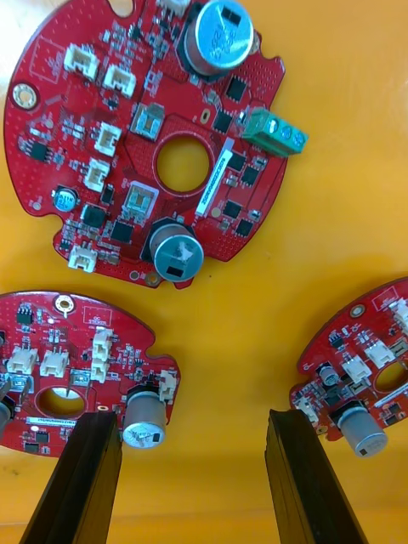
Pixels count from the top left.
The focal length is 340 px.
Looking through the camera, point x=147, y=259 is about 12.0 centimetres away.
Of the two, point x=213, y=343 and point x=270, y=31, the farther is point x=213, y=343.
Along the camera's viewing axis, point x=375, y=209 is 13.2 centimetres out.
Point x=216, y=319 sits 14.0 centimetres from the camera.
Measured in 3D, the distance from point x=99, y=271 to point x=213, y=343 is 5.8 centimetres.
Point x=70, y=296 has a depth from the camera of 11.4 centimetres.
